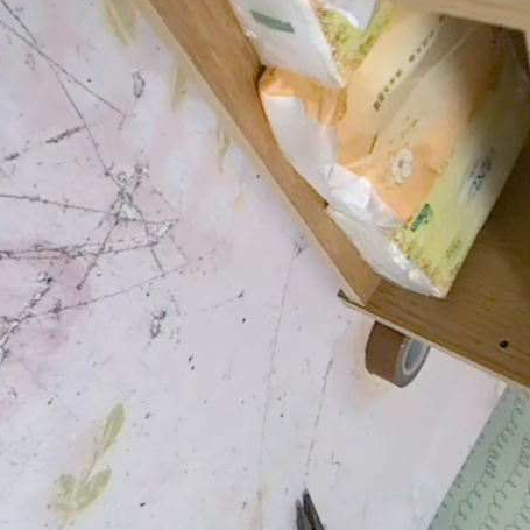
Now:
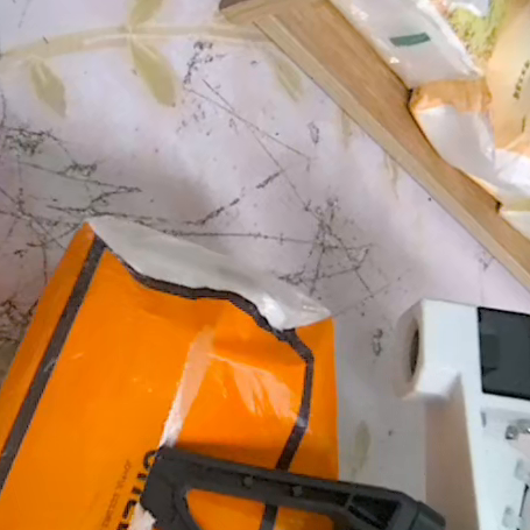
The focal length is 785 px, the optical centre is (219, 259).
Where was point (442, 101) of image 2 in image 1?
[294, 93]
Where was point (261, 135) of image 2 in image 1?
[67, 79]
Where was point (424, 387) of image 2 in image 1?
moved
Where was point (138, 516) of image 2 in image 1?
moved
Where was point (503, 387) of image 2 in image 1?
moved
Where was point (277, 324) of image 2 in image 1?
moved
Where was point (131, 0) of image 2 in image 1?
out of view
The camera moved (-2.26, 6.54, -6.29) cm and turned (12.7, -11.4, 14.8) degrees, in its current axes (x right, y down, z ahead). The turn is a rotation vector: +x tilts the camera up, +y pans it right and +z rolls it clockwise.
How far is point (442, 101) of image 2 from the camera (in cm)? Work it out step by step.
Match in image 1: (294, 93)
Lens distortion: small, but non-square pixels can throw off triangulation
Estimated depth ≈ 38.3 cm
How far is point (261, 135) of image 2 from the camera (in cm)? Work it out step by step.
Match in image 1: (67, 79)
Lens distortion: small, but non-square pixels can throw off triangulation
Estimated depth ≈ 36.3 cm
